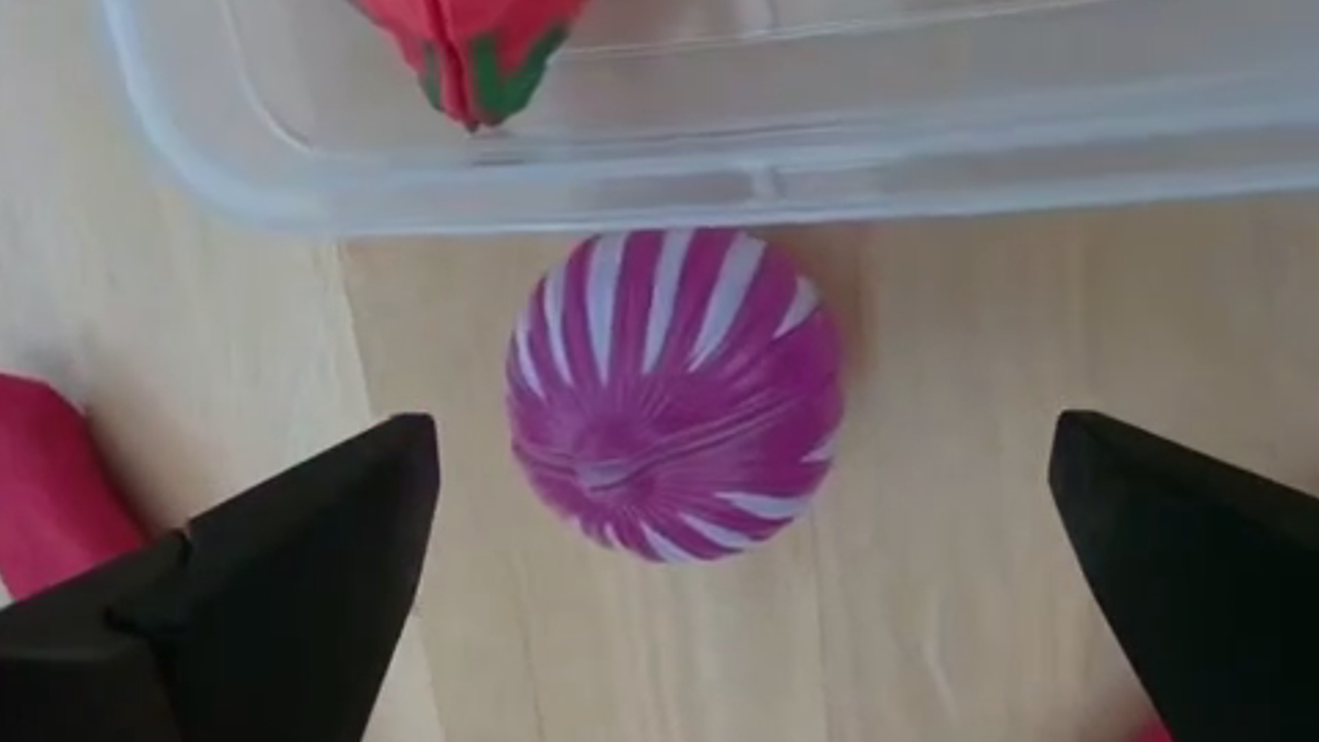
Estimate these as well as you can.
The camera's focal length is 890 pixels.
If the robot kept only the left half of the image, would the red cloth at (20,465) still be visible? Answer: Yes.
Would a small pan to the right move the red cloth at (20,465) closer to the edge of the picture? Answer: Yes.
